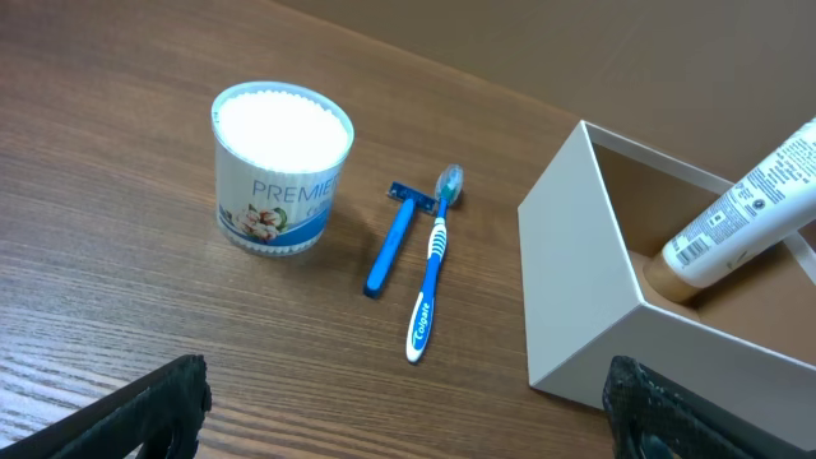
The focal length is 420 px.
<question>Left or right: which direction should I push the round white-lidded jar to widen its gap from the photo's centre line? Return JSON.</question>
<answer>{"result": "left"}</answer>
<question>To centre the round white-lidded jar in a zoomed-in view, which direction should the image itself be dragged, right or left? Return JSON.</question>
<answer>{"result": "right"}</answer>
<question>Scanning the photo from its right edge to its left, does the centre come after or before the container at (x=273, y=203)? Return JSON.</question>
<answer>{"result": "before"}</answer>
